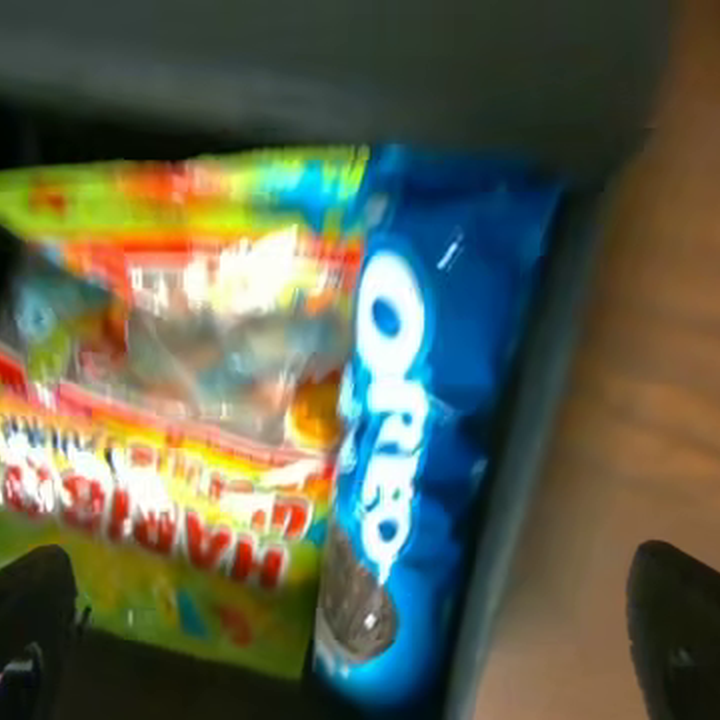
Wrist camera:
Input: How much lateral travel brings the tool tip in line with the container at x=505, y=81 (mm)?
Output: Right by 31 millimeters.
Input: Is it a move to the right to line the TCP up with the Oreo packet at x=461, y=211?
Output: Yes.
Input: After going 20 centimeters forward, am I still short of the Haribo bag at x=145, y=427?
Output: No.
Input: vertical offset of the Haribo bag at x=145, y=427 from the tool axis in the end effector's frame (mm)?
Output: Down by 41 millimeters.
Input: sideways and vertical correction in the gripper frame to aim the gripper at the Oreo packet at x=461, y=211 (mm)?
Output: Right by 29 millimeters and up by 38 millimeters.
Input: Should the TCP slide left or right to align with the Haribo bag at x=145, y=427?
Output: Left.
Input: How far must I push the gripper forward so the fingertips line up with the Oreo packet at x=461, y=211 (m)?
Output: 0.088 meters.
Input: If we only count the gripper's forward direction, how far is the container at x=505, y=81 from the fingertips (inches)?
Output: 2.6 inches.
